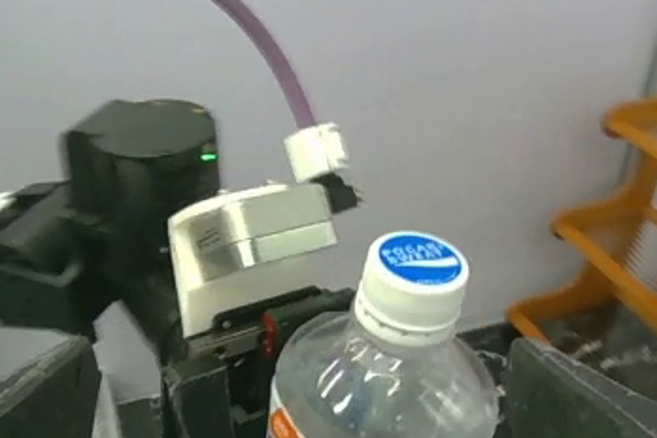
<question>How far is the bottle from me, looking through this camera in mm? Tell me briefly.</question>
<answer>216 mm.</answer>
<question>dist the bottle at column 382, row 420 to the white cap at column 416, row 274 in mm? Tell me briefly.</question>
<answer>About 45 mm.</answer>
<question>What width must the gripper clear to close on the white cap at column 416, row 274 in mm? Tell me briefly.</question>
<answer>Around 28 mm across.</answer>
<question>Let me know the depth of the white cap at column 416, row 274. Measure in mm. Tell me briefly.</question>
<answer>About 205 mm.</answer>
